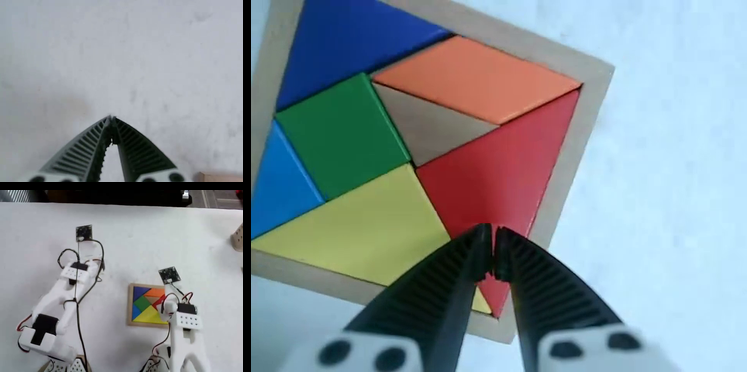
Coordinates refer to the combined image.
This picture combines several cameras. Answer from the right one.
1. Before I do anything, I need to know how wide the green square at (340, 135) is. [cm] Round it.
4 cm.
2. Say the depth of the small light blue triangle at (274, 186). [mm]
128 mm.
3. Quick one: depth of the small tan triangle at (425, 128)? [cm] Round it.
13 cm.
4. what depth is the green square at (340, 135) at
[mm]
126 mm.
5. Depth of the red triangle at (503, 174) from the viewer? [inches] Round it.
5 in.
